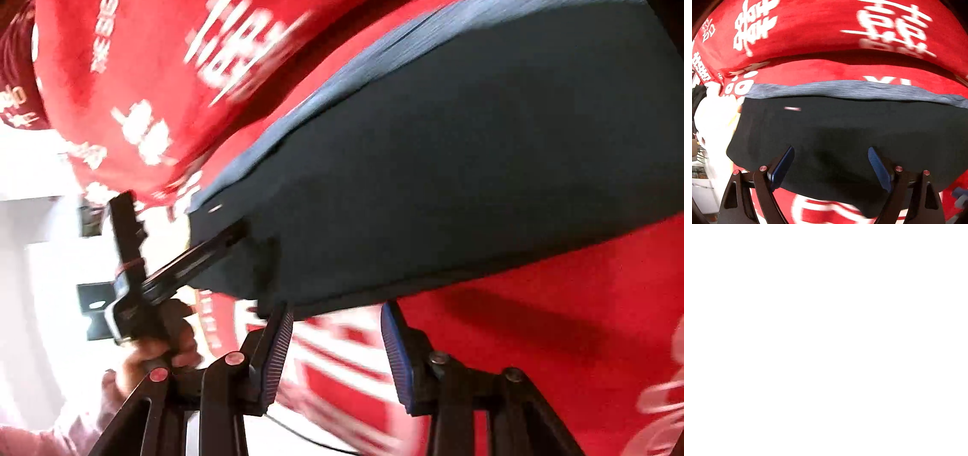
Given the folded black pants at (x=847, y=127) and point (x=877, y=163), the farther one from the lens is the folded black pants at (x=847, y=127).
From where the picture was taken, point (x=886, y=41) is about 14 cm away.
In camera coordinates, point (x=886, y=57) has a depth of 19 cm.
Point (x=814, y=29) is at a depth of 15 cm.
The nearer to the camera, of point (x=796, y=121) and point (x=779, y=80), is point (x=796, y=121).
Point (x=784, y=60) is at a depth of 25 cm.
A straight line from the folded black pants at (x=847, y=127) to point (x=886, y=57) would be 18 cm long.
Going straight from point (x=814, y=29) to point (x=784, y=60) covers 14 cm.
